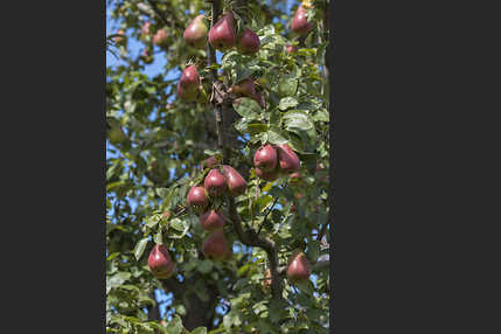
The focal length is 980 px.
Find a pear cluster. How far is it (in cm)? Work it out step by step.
Pixel: (210, 214)
Edges: (211, 258), (217, 160)
Size in the image = sqrt((217 - 211)^2 + (258 - 160)^2) = 98 px
Real size: about 22.9 cm
Depth = focal length * real size / size in the image = 980 * 22.9 / 98 = 229.0 cm
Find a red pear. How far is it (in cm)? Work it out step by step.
Pixel: (223, 33)
Edges: (220, 50), (229, 12)
Size in the image = sqrt((229 - 220)^2 + (50 - 12)^2) = 39 px
Real size: about 8.9 cm
Depth = focal length * real size / size in the image = 980 * 8.9 / 39 = 223.6 cm
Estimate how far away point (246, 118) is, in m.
2.32
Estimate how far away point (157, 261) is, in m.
2.46
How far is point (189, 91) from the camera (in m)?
2.39
